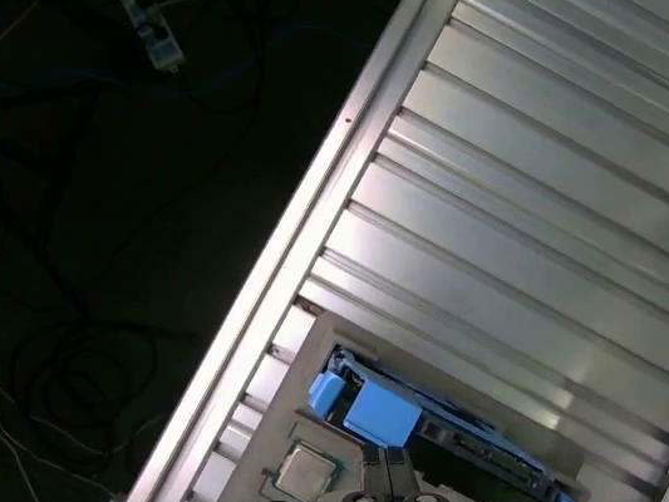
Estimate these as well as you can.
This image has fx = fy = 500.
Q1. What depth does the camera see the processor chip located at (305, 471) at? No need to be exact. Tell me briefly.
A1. 0.33 meters or so.

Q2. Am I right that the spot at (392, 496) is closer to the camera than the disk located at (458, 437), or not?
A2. Yes

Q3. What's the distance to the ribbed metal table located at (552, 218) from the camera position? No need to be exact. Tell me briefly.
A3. Approximately 0.36 meters.

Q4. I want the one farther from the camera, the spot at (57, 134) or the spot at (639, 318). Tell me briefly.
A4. The spot at (57, 134), it's more distant.

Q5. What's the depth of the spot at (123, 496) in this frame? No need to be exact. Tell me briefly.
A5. 1.14 meters or so.

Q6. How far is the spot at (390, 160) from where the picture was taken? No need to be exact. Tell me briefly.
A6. It's roughly 0.37 meters from the lens.

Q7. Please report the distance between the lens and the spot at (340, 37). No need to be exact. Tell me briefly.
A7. About 1.24 meters.

